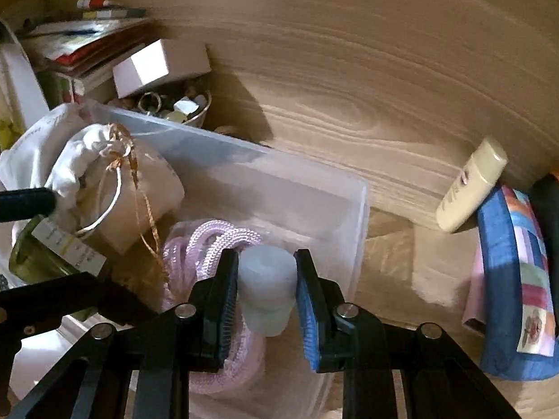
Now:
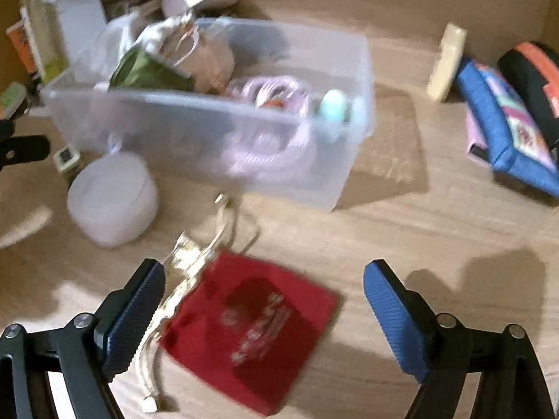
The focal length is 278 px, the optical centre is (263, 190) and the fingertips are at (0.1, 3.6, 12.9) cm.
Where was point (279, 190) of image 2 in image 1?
[213, 418]
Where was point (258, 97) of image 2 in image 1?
[203, 262]
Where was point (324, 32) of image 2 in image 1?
[311, 165]
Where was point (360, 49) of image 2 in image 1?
[356, 200]
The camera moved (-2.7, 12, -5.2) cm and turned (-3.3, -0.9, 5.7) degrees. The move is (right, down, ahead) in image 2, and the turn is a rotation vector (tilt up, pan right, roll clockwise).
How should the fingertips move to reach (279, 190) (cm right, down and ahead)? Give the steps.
In image 1: (213, 418)
Lens distortion: too large to triangulate
Depth ~ 18.7 cm
Right of the camera = (x - centre x) * depth / focal length = (279 - 263) * 18.7 / 278 = 1.1 cm
Down from the camera = (y - centre y) * depth / focal length = (190 - 190) * 18.7 / 278 = 0.0 cm
From the fingertips = (right, down, depth) - fingertips = (1.1, 0.0, 18.7) - (0.1, 3.6, 12.9) = (1.0, -3.6, 5.8) cm
Would closing now pinch that exact spot? no
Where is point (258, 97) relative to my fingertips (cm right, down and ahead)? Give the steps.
In image 1: (203, 262)
Lens distortion: small
With the camera's turn undone = (203, 262) rotated by (3.3, 0.9, -5.7) degrees = (215, 250)
Parallax in y = 250 - 97 = 153 px
Pixels from centre = 250 - 190 = 60 px
Depth = (focal length * move down - pixels from centre * move ahead) / parallax = (278 * 12 - 60 * (-5.2)) / 153 = (3336 - (-312)) / 153 = 3648 / 153 = 23.8 cm
Right of the camera ~ -0.5 cm
Down from the camera ~ -8.4 cm
From the fingertips = (right, down, depth) - fingertips = (-0.5, -8.4, 23.8) - (0.1, 3.6, 12.9) = (-0.6, -12.0, 10.9) cm
Would closing now pinch that exact spot? no
